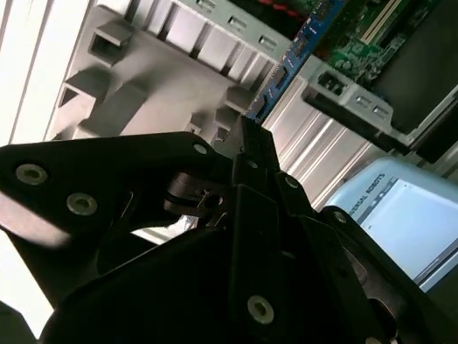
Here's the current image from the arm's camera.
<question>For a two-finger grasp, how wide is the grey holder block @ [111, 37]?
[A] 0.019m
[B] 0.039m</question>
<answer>B</answer>
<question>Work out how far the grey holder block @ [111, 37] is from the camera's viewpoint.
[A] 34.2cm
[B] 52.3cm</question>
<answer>A</answer>
